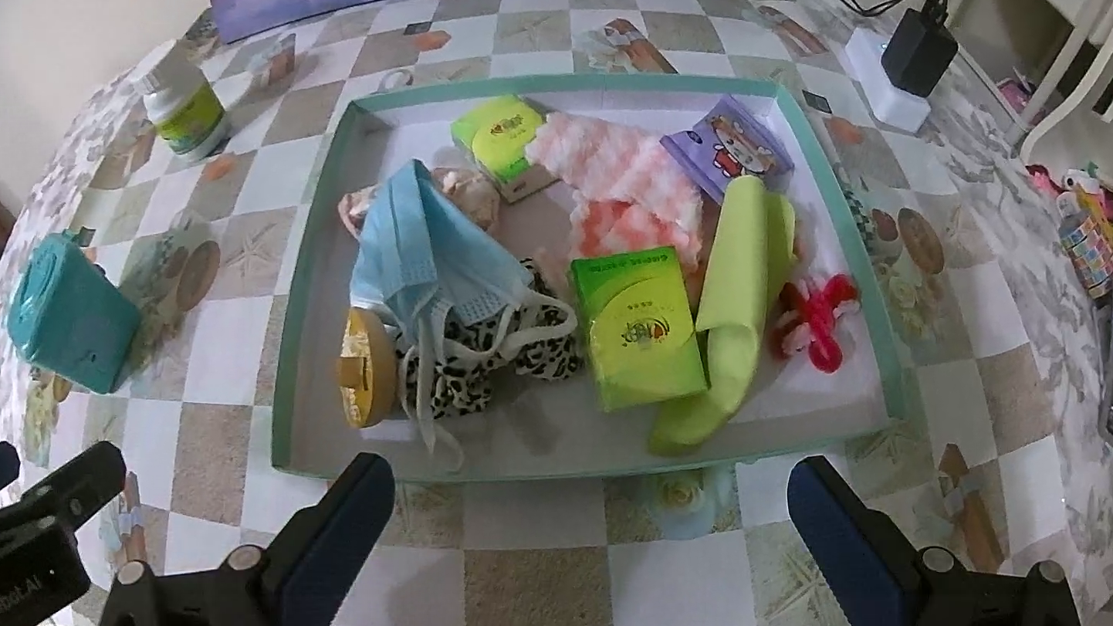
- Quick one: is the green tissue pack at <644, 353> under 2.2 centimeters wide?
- no
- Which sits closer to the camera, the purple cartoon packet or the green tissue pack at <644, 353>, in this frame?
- The green tissue pack is nearer.
